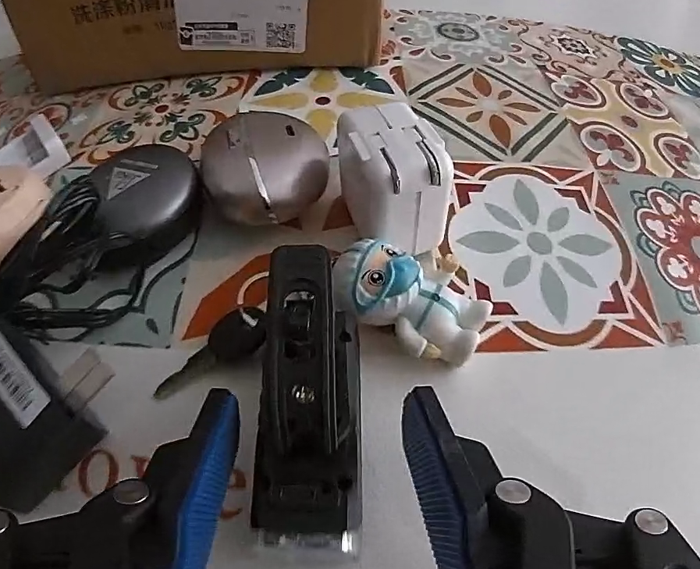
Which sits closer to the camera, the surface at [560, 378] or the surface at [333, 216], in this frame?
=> the surface at [560, 378]
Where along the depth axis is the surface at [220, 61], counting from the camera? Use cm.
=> 25.5 cm
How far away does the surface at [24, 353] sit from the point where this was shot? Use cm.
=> 11.8 cm
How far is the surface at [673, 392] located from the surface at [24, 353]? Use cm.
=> 21.7 cm
